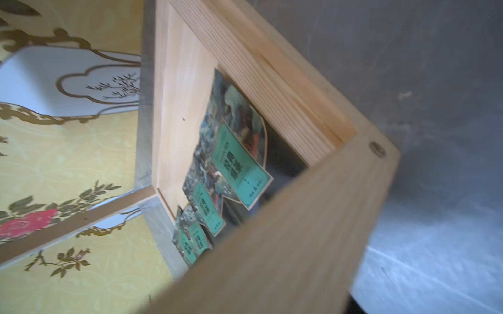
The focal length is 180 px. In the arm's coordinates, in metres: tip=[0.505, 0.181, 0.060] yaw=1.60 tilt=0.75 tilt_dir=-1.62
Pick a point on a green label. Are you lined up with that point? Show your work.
Green label: pixel (249, 179)
Where the gripper would land if lowered vertically: (307, 209)
Offset right in the image ≈ -0.042 m
Offset up in the image ≈ 0.014 m
Image right, in the arm's axes = (cos(yaw), sin(yaw)) = (cos(1.60), sin(1.60)) = (-0.029, 1.000)
Image up, in the arm's axes = (-sin(yaw), cos(yaw)) = (-1.000, -0.029)
Move = offset right · image right + offset up · image up = -0.042 · (-0.029, 1.000) + 0.014 · (-1.000, -0.029) = (-0.013, -0.042) m
Target = tip + move = (0.505, 0.181) + (-0.013, -0.042) = (0.492, 0.139) m
Length of the move = √((-0.013)² + (-0.042)²) = 0.044 m
Lined up (within 0.02 m)? 0.044 ≥ 0.02, so no
